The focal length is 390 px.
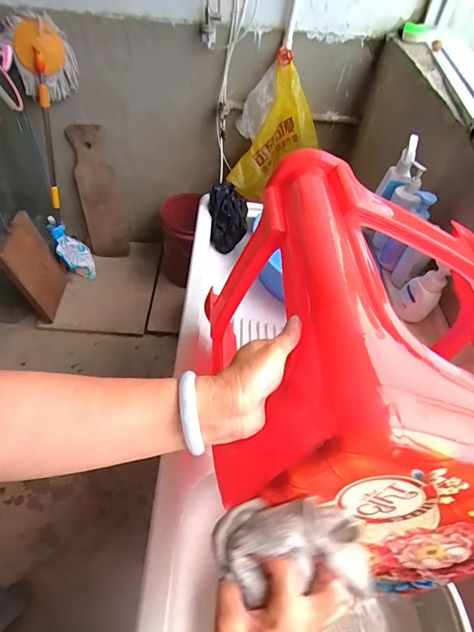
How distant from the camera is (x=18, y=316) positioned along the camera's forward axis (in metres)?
1.792

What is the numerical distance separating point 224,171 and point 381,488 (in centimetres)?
176.3

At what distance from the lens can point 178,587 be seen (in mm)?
599

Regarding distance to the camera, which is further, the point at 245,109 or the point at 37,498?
the point at 245,109

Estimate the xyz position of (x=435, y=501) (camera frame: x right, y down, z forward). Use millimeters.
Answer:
(168, 157, 327)

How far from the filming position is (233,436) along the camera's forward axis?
0.332m

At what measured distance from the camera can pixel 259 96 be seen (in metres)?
1.628

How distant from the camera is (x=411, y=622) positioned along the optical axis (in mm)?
619

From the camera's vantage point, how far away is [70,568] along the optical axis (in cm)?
115.2

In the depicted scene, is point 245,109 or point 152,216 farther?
point 152,216

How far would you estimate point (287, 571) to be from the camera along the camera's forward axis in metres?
0.313

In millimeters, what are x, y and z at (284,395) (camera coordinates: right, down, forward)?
(45, 75, 365)

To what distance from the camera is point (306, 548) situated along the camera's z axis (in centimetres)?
32.1

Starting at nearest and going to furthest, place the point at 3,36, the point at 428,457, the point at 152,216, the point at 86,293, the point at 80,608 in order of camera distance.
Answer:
the point at 428,457, the point at 80,608, the point at 3,36, the point at 86,293, the point at 152,216

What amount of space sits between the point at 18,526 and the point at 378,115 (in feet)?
6.282

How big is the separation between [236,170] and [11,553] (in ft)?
5.445

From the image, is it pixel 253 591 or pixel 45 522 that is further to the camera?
pixel 45 522

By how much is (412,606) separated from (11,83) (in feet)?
6.067

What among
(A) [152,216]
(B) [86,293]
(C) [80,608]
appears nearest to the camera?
(C) [80,608]

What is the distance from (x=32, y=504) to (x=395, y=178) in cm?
148.9

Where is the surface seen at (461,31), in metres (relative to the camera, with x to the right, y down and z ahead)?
(0.808, -1.026, 1.411)

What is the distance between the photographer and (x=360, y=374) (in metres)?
0.323

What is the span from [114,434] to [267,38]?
5.884 feet
